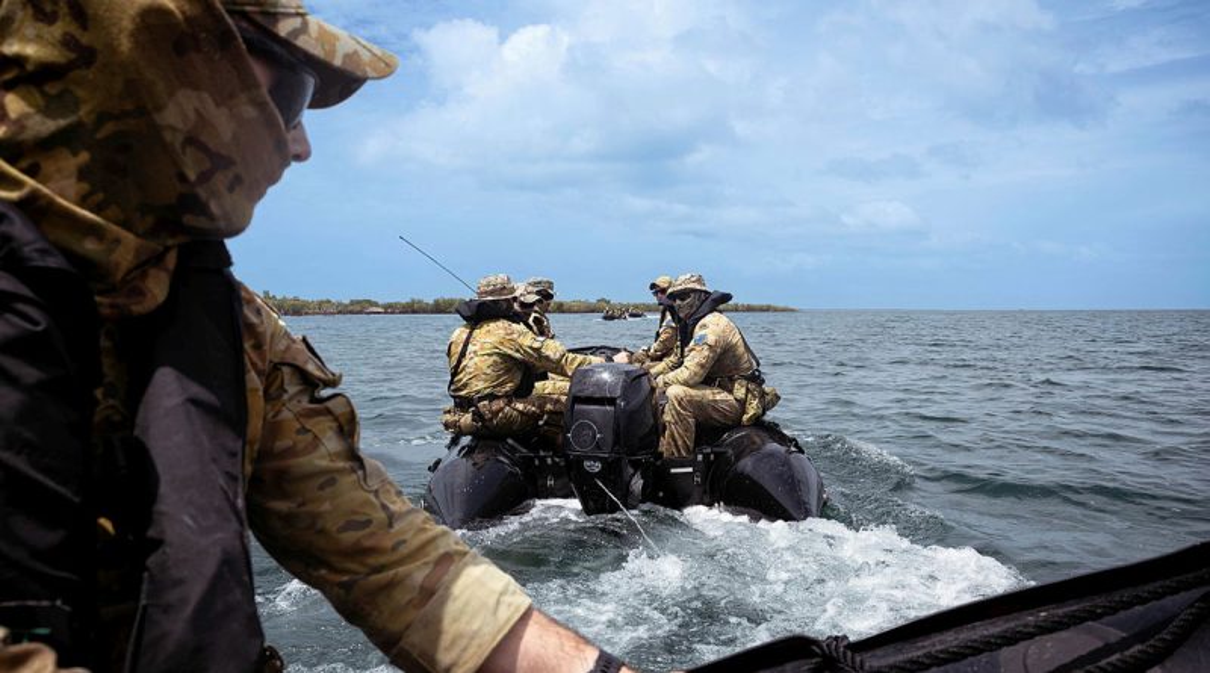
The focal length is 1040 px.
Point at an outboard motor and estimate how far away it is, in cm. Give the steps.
Location: (610, 434)
Endpoints: (604, 513), (614, 363)
Size in pixels = √((614 − 604)² + (513 − 363)²) = 150 px
Physical size ≈ 69.3 cm
Distance = focal length × physical size ÷ size in pixels = 1040 × 69.3 ÷ 150 = 480.5 cm
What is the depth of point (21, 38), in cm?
170.3
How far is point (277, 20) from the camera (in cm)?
183.2
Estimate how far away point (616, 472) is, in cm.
476.3
